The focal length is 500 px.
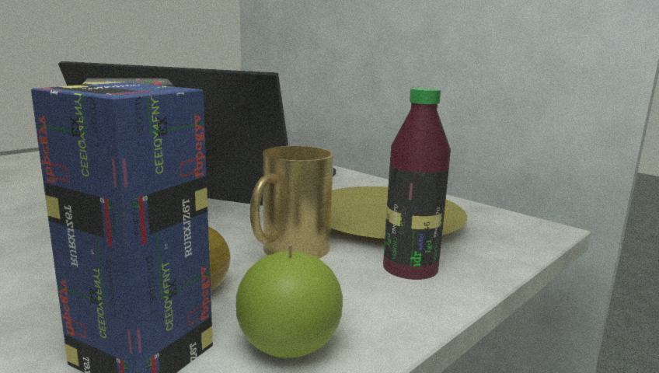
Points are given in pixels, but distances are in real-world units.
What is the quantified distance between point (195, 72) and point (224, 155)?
124 millimetres

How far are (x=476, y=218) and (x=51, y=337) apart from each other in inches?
21.12

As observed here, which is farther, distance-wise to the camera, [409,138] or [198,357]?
[409,138]

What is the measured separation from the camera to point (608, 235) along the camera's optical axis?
78.6 centimetres

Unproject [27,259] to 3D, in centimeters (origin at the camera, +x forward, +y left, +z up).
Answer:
(53.6, 32.5, -7.8)

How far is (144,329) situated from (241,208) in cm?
39.5

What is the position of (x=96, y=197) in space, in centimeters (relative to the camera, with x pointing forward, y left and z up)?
(30.5, 14.2, -0.7)

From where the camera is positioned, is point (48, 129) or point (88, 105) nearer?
point (88, 105)

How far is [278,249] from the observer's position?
0.552 meters

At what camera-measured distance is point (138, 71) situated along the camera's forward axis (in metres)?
0.654

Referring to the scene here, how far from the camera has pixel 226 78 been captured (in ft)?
2.037

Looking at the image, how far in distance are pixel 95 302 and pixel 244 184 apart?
1.302ft

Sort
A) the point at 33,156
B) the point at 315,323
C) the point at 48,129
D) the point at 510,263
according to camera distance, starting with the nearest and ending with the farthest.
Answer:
the point at 48,129 < the point at 315,323 < the point at 510,263 < the point at 33,156

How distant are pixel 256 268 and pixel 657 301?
225.4cm

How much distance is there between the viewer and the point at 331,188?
1.833 feet

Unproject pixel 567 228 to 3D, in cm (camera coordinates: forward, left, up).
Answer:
(68.3, -32.7, -5.7)

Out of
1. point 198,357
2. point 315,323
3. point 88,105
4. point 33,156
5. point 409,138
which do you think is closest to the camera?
point 88,105

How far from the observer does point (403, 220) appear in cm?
50.5

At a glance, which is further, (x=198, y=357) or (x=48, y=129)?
(x=198, y=357)

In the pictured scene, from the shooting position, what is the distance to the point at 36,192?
2.490 ft

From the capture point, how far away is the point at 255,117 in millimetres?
643

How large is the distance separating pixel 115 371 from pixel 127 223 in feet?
0.370

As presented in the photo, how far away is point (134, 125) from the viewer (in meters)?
0.293
